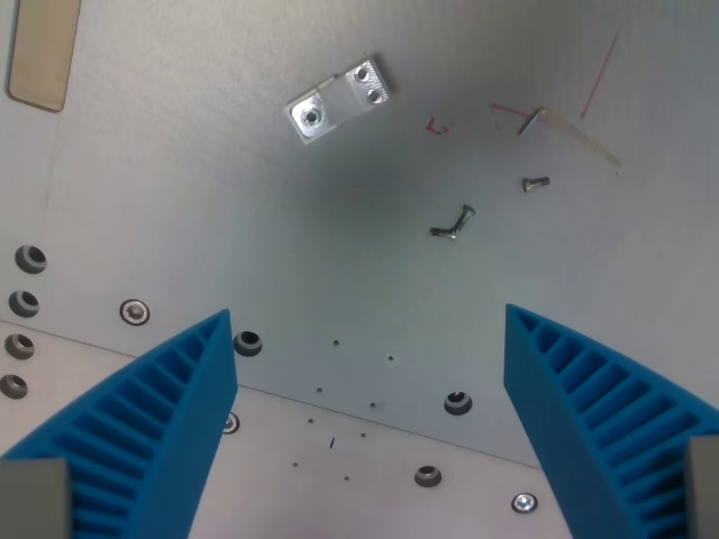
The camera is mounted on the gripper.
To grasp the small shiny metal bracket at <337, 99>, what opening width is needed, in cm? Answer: 2 centimetres.
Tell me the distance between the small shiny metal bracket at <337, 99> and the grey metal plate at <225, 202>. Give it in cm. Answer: 9 centimetres.
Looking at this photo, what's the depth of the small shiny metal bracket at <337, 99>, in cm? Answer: 34 centimetres.
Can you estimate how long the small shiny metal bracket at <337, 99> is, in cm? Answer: 5 centimetres.
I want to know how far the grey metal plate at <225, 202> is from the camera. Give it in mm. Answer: 385 millimetres.
